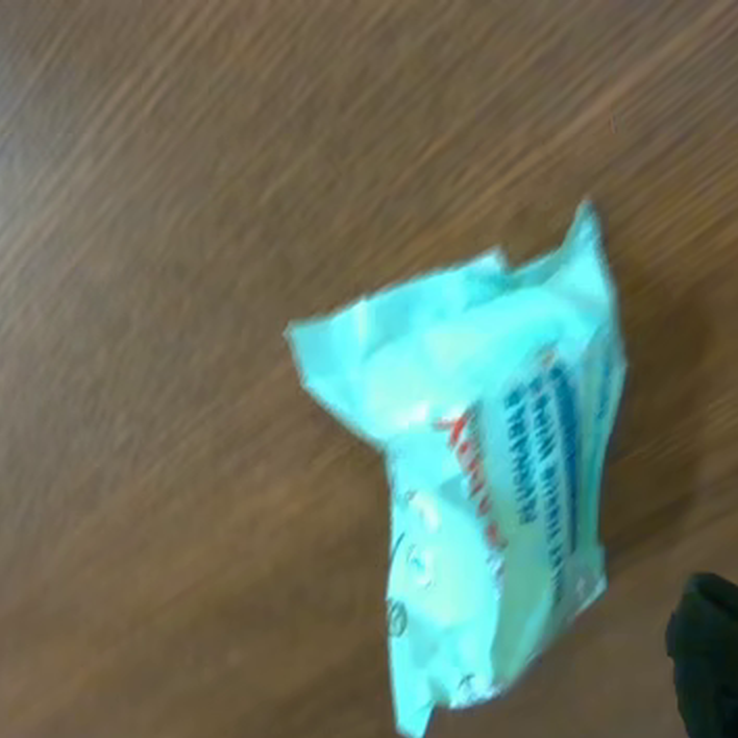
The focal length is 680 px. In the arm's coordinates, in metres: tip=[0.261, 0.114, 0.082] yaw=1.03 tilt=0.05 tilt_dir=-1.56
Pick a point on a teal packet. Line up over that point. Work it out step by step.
Teal packet: pixel (463, 367)
Going straight down, the gripper lands at: (349, 441)
Offset right in the image: about 0.021 m
Offset up in the image: about 0.013 m
Image right, in the arm's axes = (cos(yaw), sin(yaw)) = (cos(1.03), sin(1.03)) = (0.515, 0.857)
Image up, in the arm's axes = (-sin(yaw), cos(yaw)) = (-0.857, 0.515)
Move = offset right * image right + offset up * image up = 0.021 * (0.515, 0.857) + 0.013 * (-0.857, 0.515) = (0.000, 0.025) m
New position = tip + move = (0.261, 0.114) + (0.000, 0.025) = (0.261, 0.139) m
Length of the move = sqrt(0.000^2 + 0.025^2) = 0.025 m
Lined up to begin with (within 0.02 m)? 0.025 >= 0.02, so no
